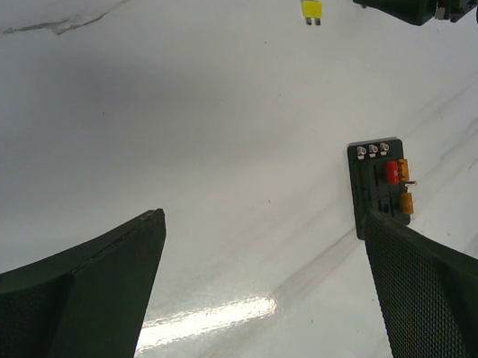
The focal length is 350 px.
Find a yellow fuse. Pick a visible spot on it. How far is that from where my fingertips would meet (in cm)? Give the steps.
Where the fingertips would meet: pixel (249, 213), depth ≈ 15.0 cm
Yellow fuse: pixel (311, 7), depth ≈ 29.3 cm
Ahead = object depth - fingertip depth = 29.3 - 15.0 = 14.3 cm
Right of the fingertips ≈ 4.6 cm
Down from the fingertips ≈ -15.5 cm
Total distance = √(ahead² + right² + down²) = √(14.3² + 4.6² + (-15.5)²) = 21.6 cm
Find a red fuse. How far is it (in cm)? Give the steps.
Location: (392, 178)
Edge pixels: (391, 161), (393, 183)
Size in the image = √((393 - 391)² + (183 - 161)²) = 22 px
Real size ≈ 1.9 cm
Depth = focal length × real size / size in the image = 350 × 1.9 / 22 = 30.2 cm
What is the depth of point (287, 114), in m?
0.280
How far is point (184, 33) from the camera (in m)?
0.237
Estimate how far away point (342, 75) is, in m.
0.311
